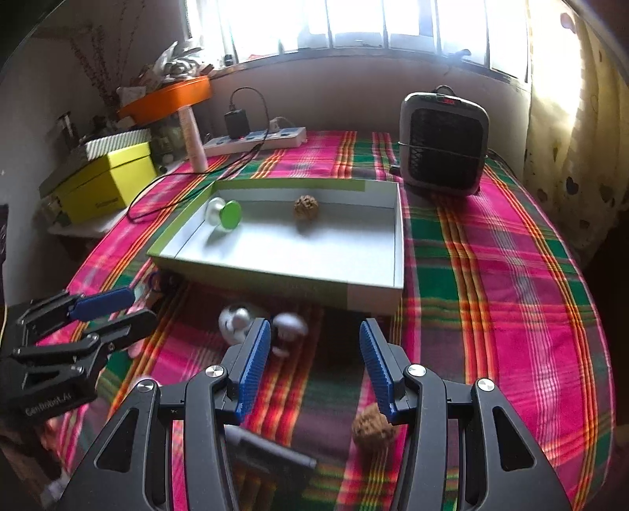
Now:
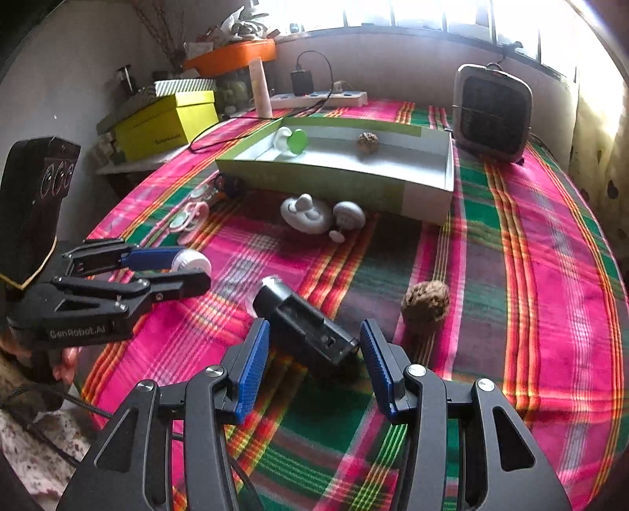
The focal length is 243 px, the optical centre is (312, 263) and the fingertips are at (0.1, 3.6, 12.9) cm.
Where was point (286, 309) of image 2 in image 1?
[241, 451]
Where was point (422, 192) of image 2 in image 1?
[367, 291]
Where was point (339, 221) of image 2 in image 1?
[280, 335]
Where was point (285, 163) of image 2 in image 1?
[217, 264]
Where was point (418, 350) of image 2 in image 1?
[373, 463]
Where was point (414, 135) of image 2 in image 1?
[357, 190]
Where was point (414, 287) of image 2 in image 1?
[362, 414]
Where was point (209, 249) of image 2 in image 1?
[159, 364]
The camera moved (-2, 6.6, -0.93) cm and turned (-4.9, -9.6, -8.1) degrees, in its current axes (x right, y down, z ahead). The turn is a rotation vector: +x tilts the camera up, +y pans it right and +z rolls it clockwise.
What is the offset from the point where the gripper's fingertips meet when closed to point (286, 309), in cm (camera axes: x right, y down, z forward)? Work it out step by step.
Same point in image 1: (241, 451)
Lens distortion: too large to triangulate
Depth ≈ 12.5 cm
Right of the camera = (x - centre x) × depth / focal length = (286 - 312) × 12.5 / 243 = -1.3 cm
Down from the camera = (y - centre y) × depth / focal length = (309 - 263) × 12.5 / 243 = 2.4 cm
Offset = (right, down, depth) - fingertips = (-1.3, 2.4, 12.5) - (0.1, 3.6, 12.9) = (-1.4, -1.2, -0.4) cm
If I closed now, would that point be between the fingertips? maybe
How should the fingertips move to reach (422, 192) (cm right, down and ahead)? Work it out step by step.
Same point in image 1: (367, 291)
Lens distortion: too large to triangulate
Depth ≈ 16.3 cm
Right of the camera ≈ 8.2 cm
Down from the camera ≈ -5.4 cm
Offset = (right, down, depth) - fingertips = (8.2, -5.4, 16.3) - (0.1, 3.6, 12.9) = (8.1, -9.0, 3.4) cm
If I closed now, would that point be between the fingertips? no
